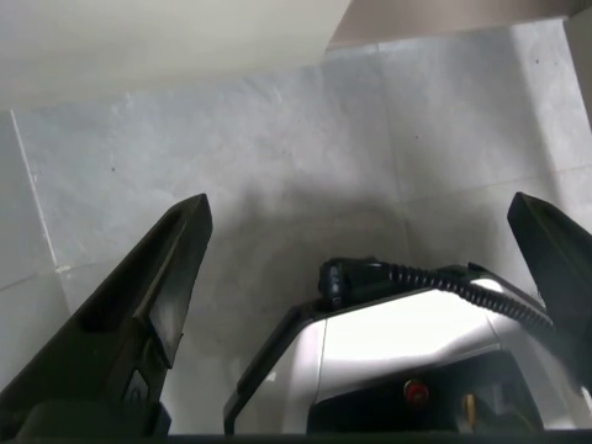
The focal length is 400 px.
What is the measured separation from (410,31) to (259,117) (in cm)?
26.5

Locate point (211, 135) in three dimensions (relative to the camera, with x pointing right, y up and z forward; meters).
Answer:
(-0.136, 0.140, 0.663)

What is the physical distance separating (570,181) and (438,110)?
0.298 meters

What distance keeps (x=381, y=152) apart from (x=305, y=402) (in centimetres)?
42.1

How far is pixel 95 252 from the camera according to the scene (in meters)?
0.673

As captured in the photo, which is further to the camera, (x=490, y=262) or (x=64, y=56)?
(x=490, y=262)

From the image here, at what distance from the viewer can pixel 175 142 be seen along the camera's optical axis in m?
0.661

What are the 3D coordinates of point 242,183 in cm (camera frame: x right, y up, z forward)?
(-8.9, 6.4, 67.7)

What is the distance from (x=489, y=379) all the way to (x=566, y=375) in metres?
0.105

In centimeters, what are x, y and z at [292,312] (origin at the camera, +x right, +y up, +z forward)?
(-0.4, -11.0, 49.0)

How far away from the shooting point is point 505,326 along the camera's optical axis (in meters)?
0.471

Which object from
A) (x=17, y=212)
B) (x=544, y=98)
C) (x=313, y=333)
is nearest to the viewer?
(x=313, y=333)

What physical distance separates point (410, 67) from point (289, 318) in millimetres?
469

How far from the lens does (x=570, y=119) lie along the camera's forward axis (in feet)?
2.317

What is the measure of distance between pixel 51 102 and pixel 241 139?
25.6 cm

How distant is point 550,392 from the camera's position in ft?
1.595

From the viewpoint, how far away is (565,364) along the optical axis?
0.482 metres

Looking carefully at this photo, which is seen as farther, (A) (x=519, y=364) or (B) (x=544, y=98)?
(B) (x=544, y=98)

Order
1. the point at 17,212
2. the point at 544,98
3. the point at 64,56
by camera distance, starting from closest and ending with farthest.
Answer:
the point at 64,56
the point at 17,212
the point at 544,98

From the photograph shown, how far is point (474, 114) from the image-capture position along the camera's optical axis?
691mm

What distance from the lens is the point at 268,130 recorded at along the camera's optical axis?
66.9cm

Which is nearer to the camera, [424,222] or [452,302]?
[452,302]

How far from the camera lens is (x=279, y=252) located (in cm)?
69.5
